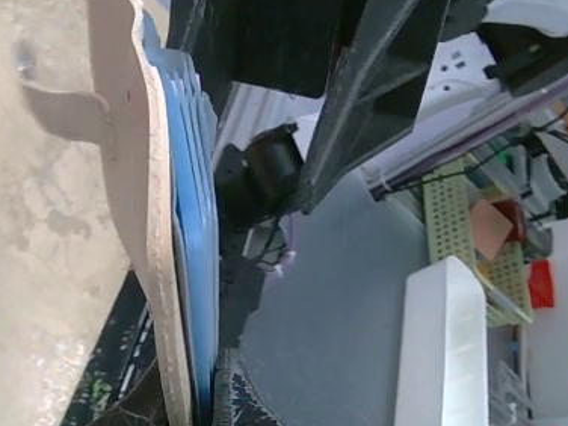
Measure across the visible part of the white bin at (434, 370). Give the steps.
Real size ~ 12.7 cm
Endpoints: (399, 370), (487, 370)
Size in pixels = 487 - 399 = 88 px
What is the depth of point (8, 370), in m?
0.486
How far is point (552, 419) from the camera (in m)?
2.650
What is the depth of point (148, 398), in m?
0.111
